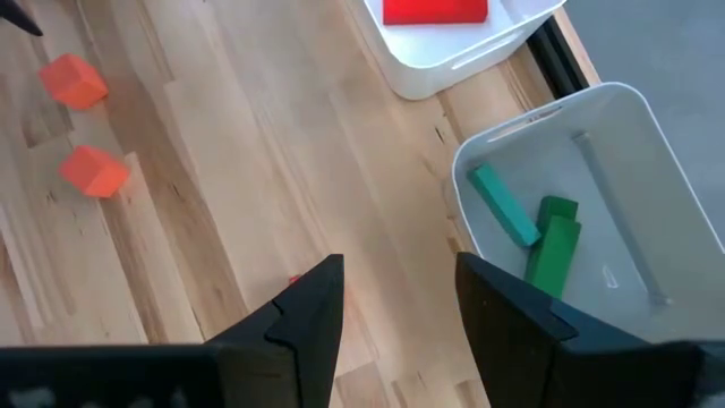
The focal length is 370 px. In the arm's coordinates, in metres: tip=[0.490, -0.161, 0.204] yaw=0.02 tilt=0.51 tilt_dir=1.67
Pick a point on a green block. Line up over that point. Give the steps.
Green block: pixel (510, 213)
Spot straight below the gripper: (392, 261)
Error right in the picture ≈ 0.093 m
Error up in the picture ≈ 0.039 m
Picture right, in the arm's axes = (cos(yaw), sin(yaw)) = (cos(0.02), sin(0.02)) = (1.000, 0.020)
Picture up, in the arm's axes = (-sin(yaw), cos(yaw)) = (-0.020, 1.000)
Move = error right * picture right + error up * picture up = 0.093 * (1.000, 0.020) + 0.039 * (-0.020, 1.000) = (0.092, 0.041) m
Target = tip + move = (0.490, -0.161) + (0.092, 0.041) = (0.582, -0.120) m
Distance to move = sqrt(0.092^2 + 0.041^2) = 0.101 m
Lined up before moving (within 0.02 m)? 0.101 >= 0.02, so no
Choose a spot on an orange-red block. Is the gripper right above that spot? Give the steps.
Orange-red block: pixel (71, 79)
Spot straight below the gripper: (392, 261)
Error right in the picture ≈ -0.269 m
Error up in the picture ≈ 0.149 m
Picture right, in the arm's axes = (cos(yaw), sin(yaw)) = (cos(0.02), sin(0.02)) = (1.000, 0.020)
Picture up, in the arm's axes = (-sin(yaw), cos(yaw)) = (-0.020, 1.000)
Move = error right * picture right + error up * picture up = -0.269 * (1.000, 0.020) + 0.149 * (-0.020, 1.000) = (-0.272, 0.144) m
Target = tip + move = (0.490, -0.161) + (-0.272, 0.144) = (0.218, -0.017) m
Distance to move = sqrt((-0.272)^2 + 0.144^2) = 0.308 m
Lined up (within 0.02 m)? 0.308 >= 0.02, so no
